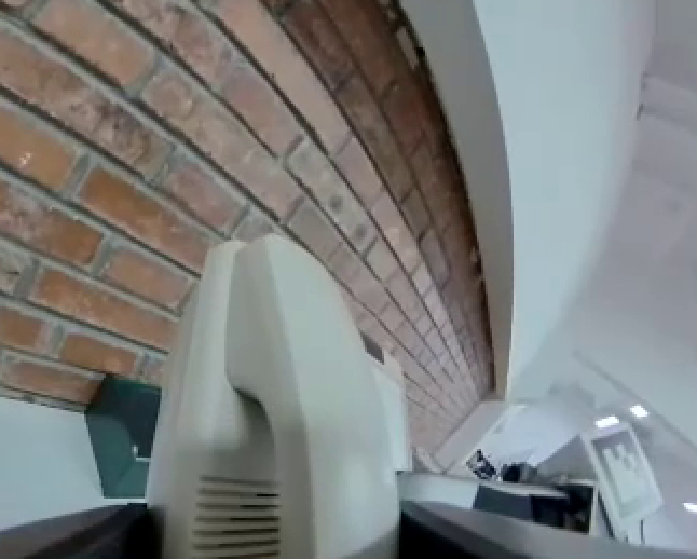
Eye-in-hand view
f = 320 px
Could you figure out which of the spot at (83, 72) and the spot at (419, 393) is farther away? spot at (419, 393)
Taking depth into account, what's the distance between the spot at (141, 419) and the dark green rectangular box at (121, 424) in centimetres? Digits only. 3.6
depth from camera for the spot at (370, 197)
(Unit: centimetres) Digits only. 55.5
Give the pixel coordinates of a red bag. red bag not found
